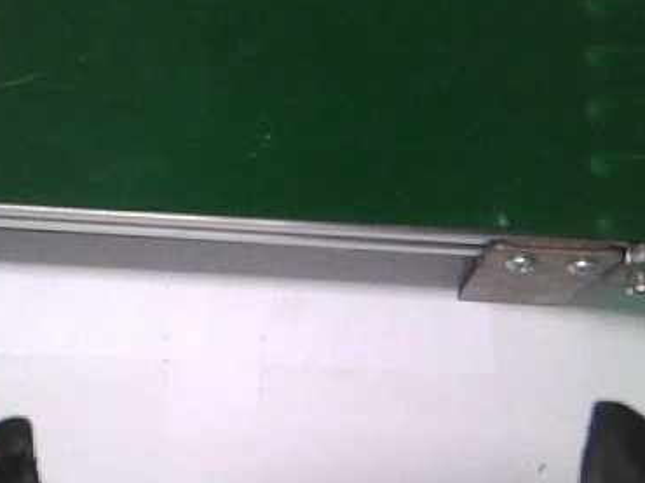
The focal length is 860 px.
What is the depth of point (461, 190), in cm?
22.3
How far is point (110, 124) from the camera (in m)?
0.23
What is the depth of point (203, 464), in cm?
28.0
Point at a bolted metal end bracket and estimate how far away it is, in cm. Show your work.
Position in the image: (534, 271)
Edge pixels: (471, 272), (609, 272)
Size in the image = 609 − 471 = 138 px
Actual size ≈ 3.8 cm
Depth = focal length × actual size / size in the image = 860 × 3.8 / 138 = 23.7 cm
